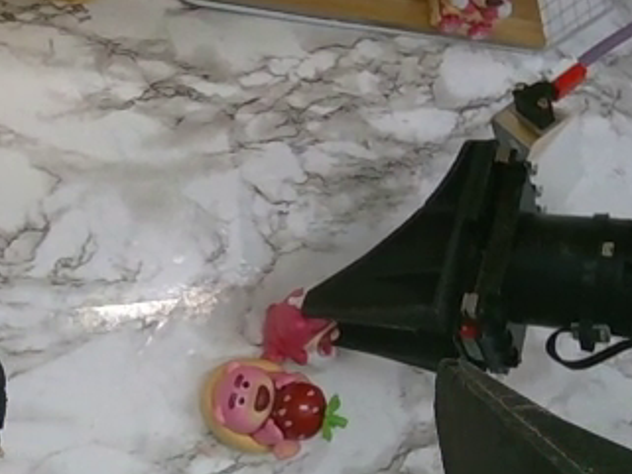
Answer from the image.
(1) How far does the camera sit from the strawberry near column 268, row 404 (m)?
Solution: 0.409 m
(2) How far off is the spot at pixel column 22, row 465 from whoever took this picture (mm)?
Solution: 375 mm
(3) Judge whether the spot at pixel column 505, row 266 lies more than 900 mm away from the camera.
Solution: nope
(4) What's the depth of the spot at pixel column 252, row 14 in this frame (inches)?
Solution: 20.1 in
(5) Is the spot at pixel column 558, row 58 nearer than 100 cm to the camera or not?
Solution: yep
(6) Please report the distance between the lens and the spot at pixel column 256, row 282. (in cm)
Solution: 46.5 cm
